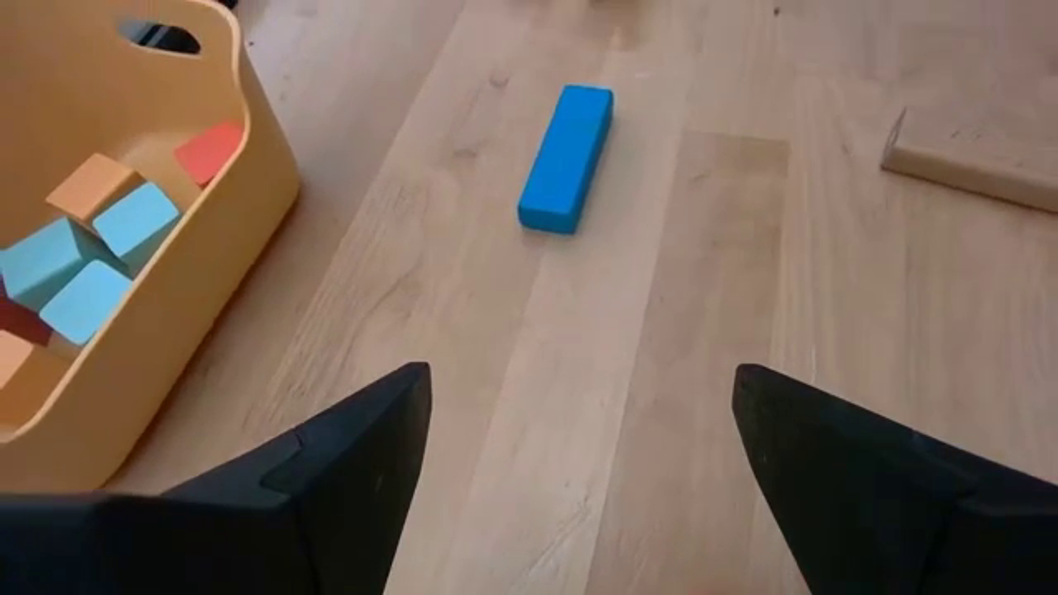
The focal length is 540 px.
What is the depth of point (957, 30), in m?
0.263
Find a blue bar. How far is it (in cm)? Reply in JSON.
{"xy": [566, 134], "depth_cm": 24.1}
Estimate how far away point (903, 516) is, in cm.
6.5
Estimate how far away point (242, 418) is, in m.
0.211
